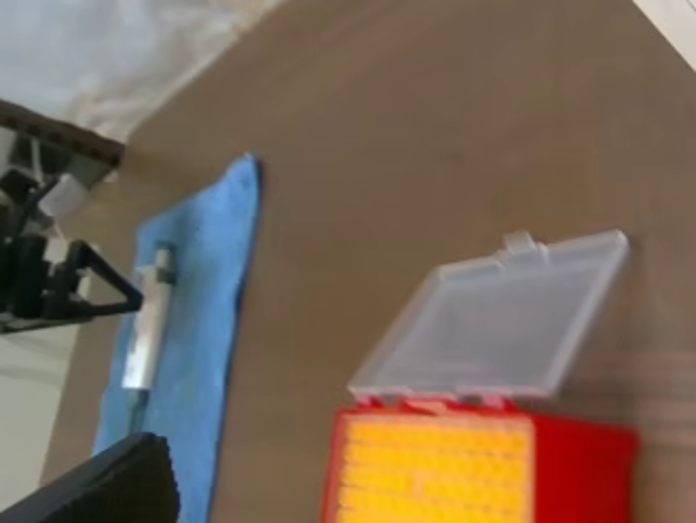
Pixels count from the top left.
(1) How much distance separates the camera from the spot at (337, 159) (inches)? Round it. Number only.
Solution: 20
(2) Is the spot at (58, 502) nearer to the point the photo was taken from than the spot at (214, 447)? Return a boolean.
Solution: true
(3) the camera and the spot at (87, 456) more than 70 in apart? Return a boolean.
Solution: false
